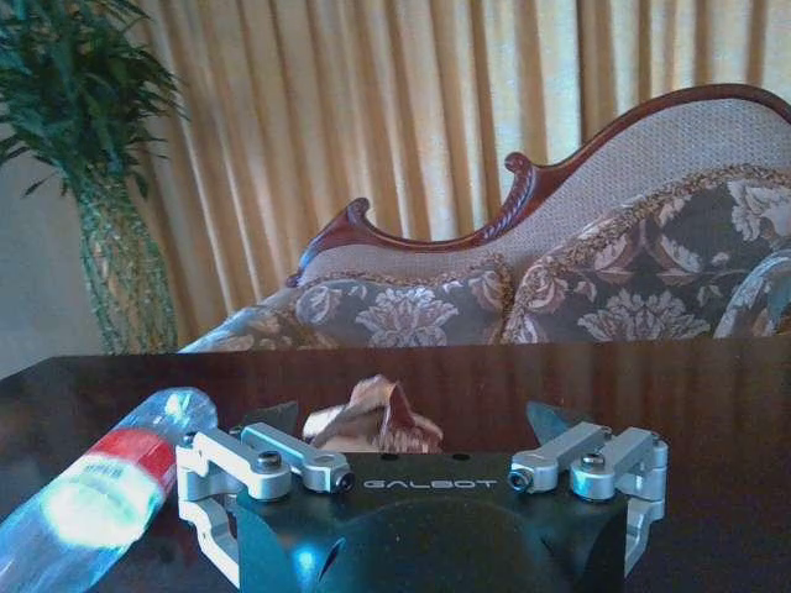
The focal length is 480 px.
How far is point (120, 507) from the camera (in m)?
0.28
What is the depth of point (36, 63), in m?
1.65
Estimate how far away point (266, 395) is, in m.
0.49
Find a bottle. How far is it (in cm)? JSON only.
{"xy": [64, 538], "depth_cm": 26.2}
